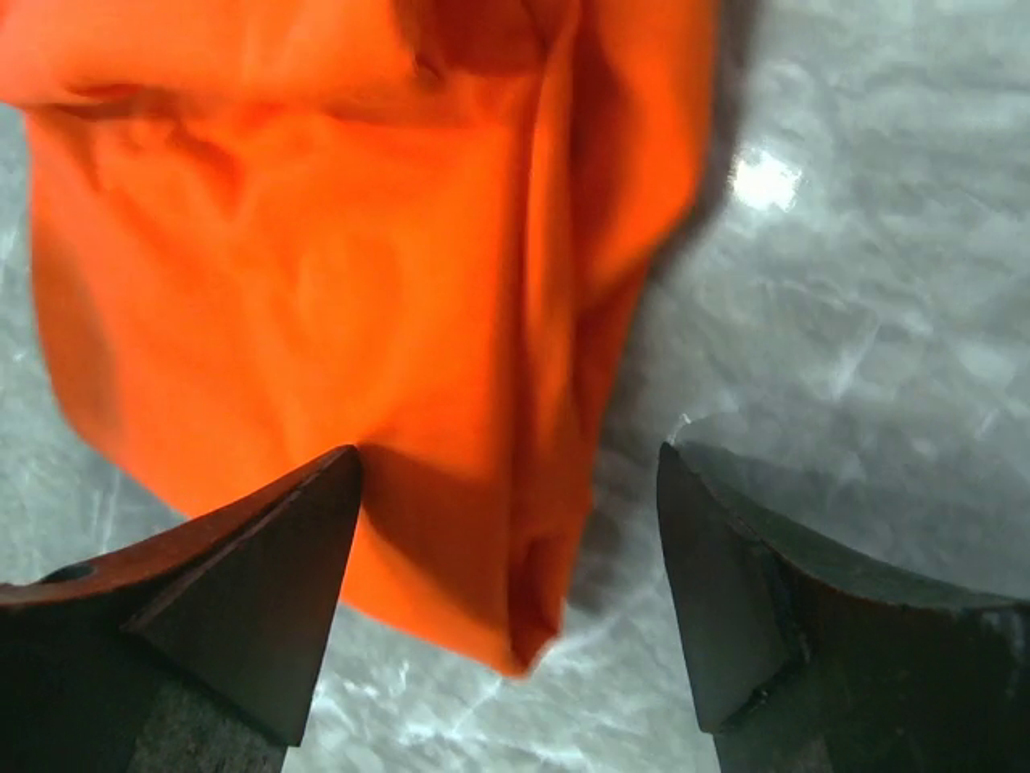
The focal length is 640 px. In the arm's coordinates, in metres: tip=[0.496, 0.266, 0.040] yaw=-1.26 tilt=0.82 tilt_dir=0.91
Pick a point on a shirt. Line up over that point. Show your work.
Shirt: pixel (370, 290)
Going straight down, the gripper lands at: (505, 461)
Error right in the image ~ -0.027 m
Error up in the image ~ 0.039 m
Image right, in the arm's axes = (cos(yaw), sin(yaw)) = (cos(-1.26), sin(-1.26)) = (0.306, -0.952)
Image up, in the arm's axes = (-sin(yaw), cos(yaw)) = (0.952, 0.306)
Move = error right * image right + error up * image up = -0.027 * (0.306, -0.952) + 0.039 * (0.952, 0.306) = (0.029, 0.038) m
Target = tip + move = (0.496, 0.266) + (0.029, 0.038) = (0.525, 0.304) m
Distance to move = sqrt(0.029**2 + 0.038**2) = 0.048 m
Lined up to begin with (within 0.02 m)? 0.048 >= 0.02, so no
